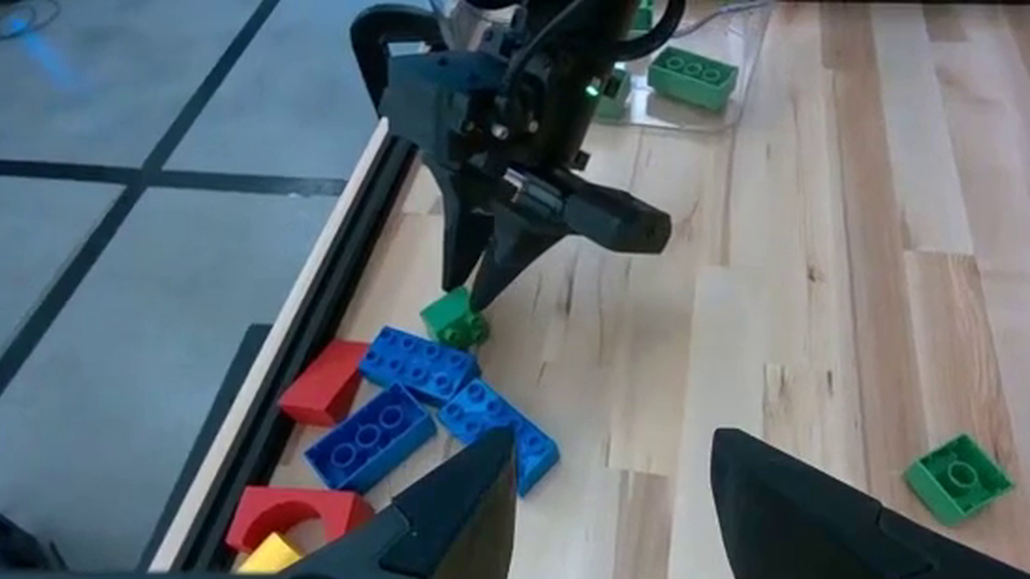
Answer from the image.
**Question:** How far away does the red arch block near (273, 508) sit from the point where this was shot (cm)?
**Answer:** 30.7 cm

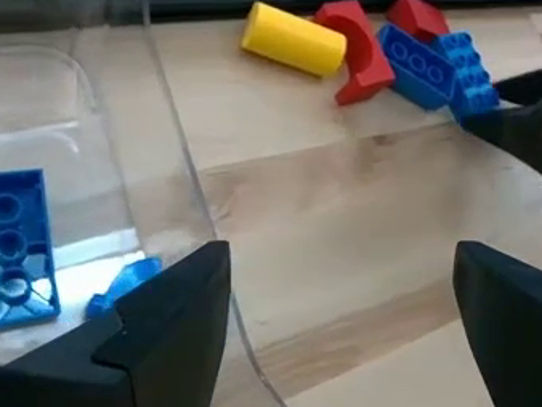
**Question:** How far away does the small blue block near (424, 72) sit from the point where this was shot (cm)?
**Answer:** 36.5 cm

